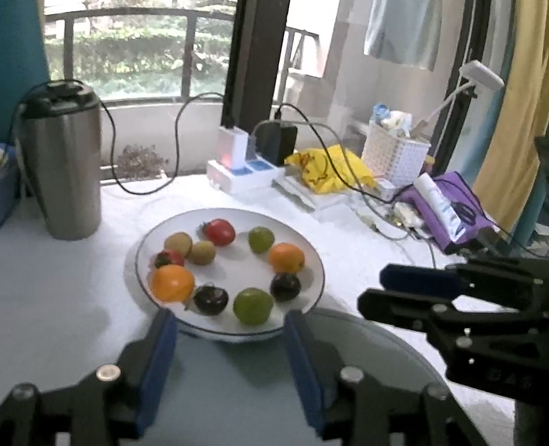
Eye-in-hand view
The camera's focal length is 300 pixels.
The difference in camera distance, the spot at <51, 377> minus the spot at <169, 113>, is -38 centimetres.
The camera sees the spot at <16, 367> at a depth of 14 centimetres.
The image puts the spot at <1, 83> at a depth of 21 centimetres.
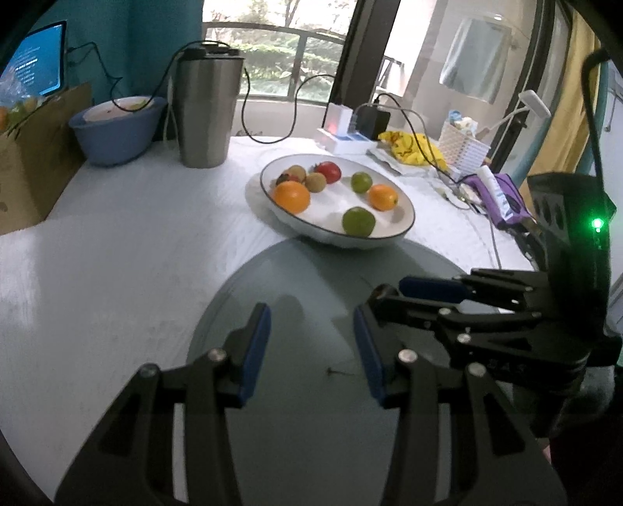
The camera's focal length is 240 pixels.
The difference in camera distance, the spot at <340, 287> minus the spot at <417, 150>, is -18 centimetres.
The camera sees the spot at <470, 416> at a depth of 4 centimetres.
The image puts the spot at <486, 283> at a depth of 14 centimetres.
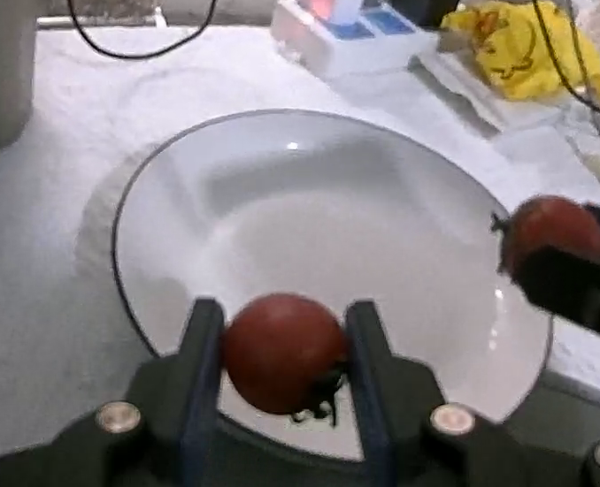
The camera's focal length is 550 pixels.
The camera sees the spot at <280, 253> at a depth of 23 centimetres.
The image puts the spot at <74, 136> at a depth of 25 centimetres.
